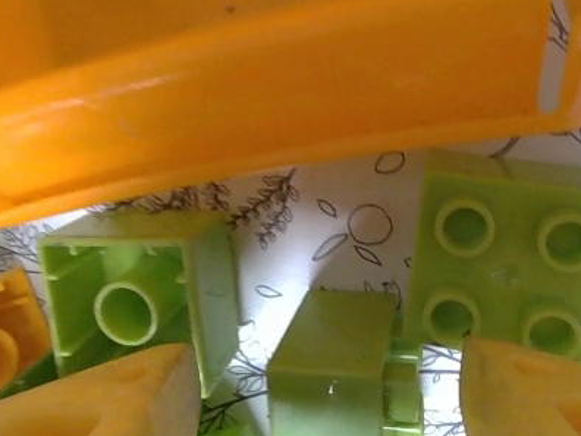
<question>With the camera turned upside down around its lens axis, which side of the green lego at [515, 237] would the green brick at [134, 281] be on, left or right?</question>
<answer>right</answer>
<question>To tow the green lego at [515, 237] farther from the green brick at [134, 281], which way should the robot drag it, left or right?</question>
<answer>right</answer>
